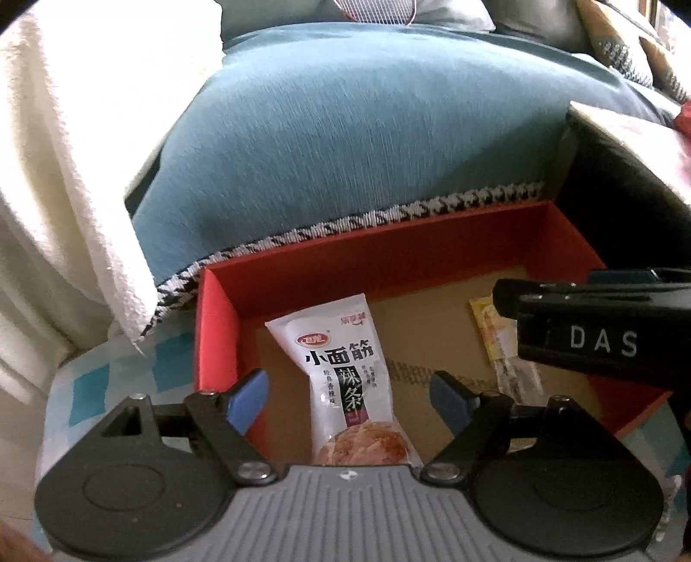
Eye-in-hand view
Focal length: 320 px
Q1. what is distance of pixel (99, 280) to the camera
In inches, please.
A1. About 6.3 inches from the camera.

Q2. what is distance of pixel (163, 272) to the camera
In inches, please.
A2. About 7.5 inches from the camera.

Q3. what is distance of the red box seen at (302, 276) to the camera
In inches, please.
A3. About 9.0 inches from the camera.

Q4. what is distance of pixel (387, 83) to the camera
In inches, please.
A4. About 7.4 inches from the camera.

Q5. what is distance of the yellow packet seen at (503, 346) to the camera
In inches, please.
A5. About 8.7 inches from the camera.

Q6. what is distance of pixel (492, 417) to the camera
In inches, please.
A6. About 3.2 inches from the camera.

